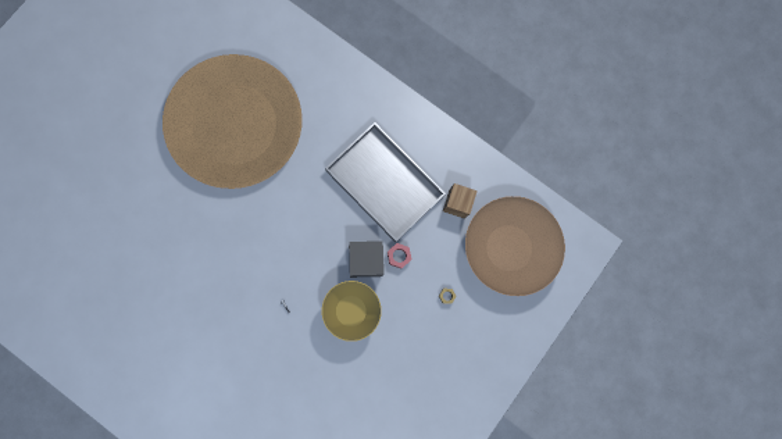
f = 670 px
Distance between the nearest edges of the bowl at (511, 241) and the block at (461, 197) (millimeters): 8
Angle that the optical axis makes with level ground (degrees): 80
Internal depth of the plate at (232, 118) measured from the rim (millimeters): 22
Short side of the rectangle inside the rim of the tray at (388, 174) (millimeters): 116
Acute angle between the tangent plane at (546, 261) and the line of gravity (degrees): 52
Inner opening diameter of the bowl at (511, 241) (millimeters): 170
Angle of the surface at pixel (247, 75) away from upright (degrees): 64
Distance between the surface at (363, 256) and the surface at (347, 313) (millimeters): 110
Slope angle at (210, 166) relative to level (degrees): 25
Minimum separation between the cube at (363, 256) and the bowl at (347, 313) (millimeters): 9
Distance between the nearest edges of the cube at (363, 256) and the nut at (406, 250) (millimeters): 10
